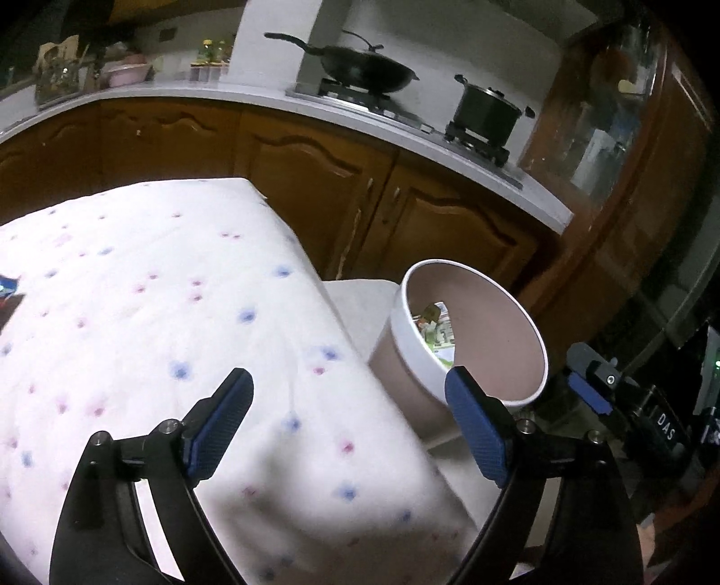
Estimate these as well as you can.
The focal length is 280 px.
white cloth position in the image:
(149, 288)
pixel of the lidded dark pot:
(486, 109)
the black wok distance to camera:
64.0 centimeters
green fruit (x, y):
not found
